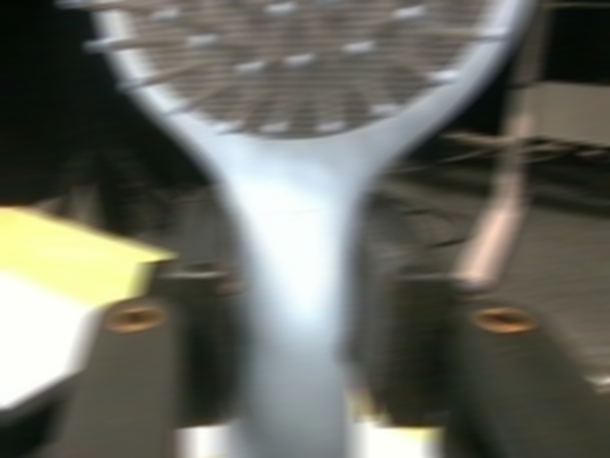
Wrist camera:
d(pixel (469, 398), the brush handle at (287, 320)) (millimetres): 31
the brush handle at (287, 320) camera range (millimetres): 92
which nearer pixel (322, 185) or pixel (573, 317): pixel (322, 185)
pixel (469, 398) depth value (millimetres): 73
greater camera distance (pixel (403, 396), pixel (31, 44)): pixel (31, 44)
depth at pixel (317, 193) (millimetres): 90
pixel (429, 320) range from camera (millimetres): 78
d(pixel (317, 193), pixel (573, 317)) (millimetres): 1387
